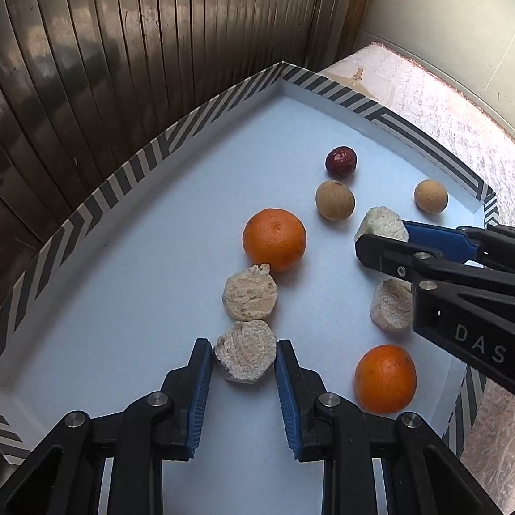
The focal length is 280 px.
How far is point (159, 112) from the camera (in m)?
0.247
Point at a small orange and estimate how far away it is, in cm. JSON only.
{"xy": [274, 236], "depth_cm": 12.7}
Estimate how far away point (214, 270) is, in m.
0.147
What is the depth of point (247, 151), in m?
0.182
